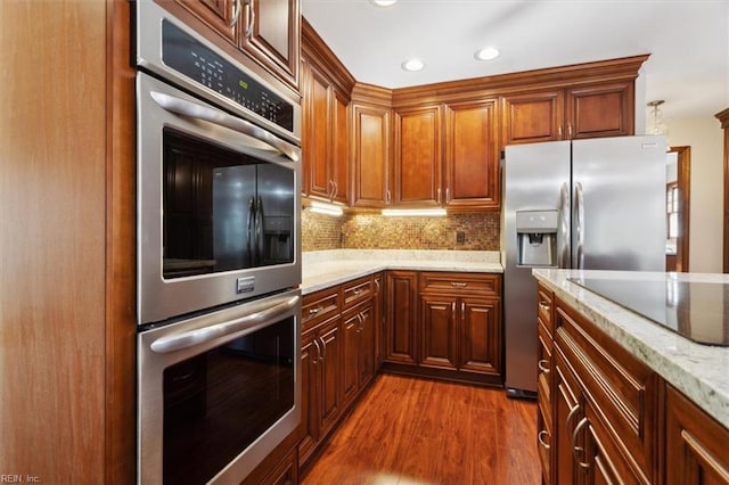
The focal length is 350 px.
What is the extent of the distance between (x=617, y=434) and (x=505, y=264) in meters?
1.97

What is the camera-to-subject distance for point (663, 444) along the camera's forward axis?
20.4 inches

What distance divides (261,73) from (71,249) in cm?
77

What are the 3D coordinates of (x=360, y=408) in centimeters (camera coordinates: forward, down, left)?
(234, 111, 3)

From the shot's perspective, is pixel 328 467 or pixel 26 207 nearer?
pixel 26 207

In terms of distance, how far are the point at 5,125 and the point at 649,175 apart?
10.1ft

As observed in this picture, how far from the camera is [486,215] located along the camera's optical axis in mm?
3238

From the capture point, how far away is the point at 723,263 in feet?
12.7

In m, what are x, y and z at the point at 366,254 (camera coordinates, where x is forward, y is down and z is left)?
(3.50, 0.12, -0.02)

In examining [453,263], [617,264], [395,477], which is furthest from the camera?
[453,263]

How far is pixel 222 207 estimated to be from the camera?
969 mm

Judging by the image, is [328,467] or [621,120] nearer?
[328,467]

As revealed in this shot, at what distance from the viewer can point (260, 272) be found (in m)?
1.14

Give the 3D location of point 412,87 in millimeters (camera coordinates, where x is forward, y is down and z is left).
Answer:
(3090, -1379, -429)

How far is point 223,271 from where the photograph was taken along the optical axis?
38.4 inches

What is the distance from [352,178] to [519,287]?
1.57 metres

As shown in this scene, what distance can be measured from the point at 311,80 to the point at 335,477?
2.33 metres

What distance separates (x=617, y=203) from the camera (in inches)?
91.4

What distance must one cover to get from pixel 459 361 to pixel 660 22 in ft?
8.46

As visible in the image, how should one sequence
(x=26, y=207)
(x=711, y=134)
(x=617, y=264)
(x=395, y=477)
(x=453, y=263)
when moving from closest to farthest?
1. (x=26, y=207)
2. (x=395, y=477)
3. (x=617, y=264)
4. (x=453, y=263)
5. (x=711, y=134)

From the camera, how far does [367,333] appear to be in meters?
2.50

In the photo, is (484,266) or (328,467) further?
(484,266)

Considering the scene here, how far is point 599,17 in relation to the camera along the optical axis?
6.80 ft
